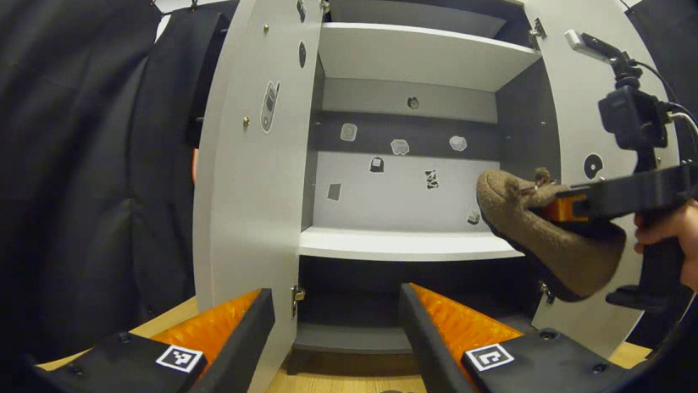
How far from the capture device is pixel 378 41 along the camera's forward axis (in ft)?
1.56

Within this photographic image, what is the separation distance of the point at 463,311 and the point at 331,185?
605 mm

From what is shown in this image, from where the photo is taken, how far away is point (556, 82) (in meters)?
0.37

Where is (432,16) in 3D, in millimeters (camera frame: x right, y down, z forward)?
(231, -528, 539)

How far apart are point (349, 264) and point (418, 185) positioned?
29.2 centimetres

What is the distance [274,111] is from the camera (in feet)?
0.83

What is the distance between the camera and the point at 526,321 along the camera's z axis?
0.42 metres

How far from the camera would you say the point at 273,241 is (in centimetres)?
28.5

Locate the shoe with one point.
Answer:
(540, 231)

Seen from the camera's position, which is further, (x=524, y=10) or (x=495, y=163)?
(x=495, y=163)

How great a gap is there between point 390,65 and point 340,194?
15.59 inches

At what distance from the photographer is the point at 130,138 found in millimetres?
707

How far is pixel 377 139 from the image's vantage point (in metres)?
0.69

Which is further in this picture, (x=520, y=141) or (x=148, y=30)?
(x=148, y=30)

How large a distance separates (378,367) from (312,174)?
52.3cm

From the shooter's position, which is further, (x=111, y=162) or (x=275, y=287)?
(x=111, y=162)

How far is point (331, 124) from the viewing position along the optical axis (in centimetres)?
69.0

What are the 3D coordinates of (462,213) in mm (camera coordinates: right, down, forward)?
(312, 57, 698)
